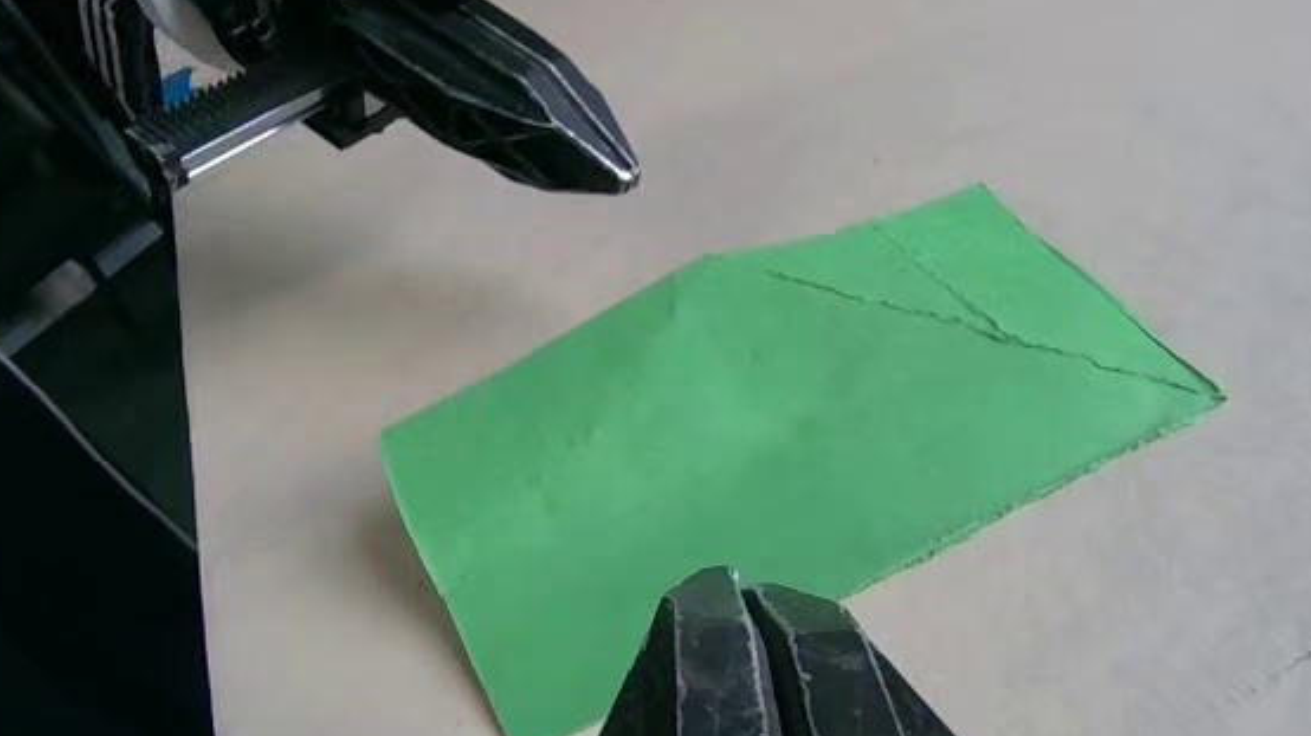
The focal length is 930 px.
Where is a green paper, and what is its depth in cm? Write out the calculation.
Location: (808, 415)
Edge pixels: (442, 593), (1082, 275)
Apparent span = sqrt((1082 - 442)^2 + (593 - 275)^2) = 715 px
Actual span ≈ 15.5 cm
Depth = focal length * actual span / apparent span = 930 * 15.5 / 715 = 20.2 cm
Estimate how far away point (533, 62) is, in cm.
19.2
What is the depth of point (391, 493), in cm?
20.8
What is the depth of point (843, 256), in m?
0.228
